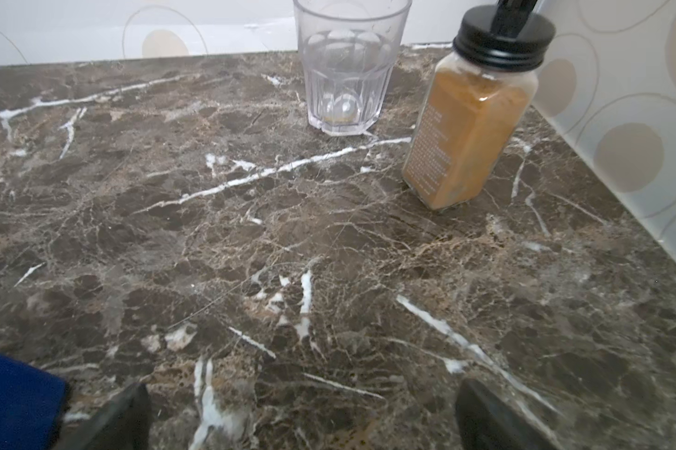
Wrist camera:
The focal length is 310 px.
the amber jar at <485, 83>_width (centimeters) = 5.2
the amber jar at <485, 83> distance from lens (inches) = 6.2
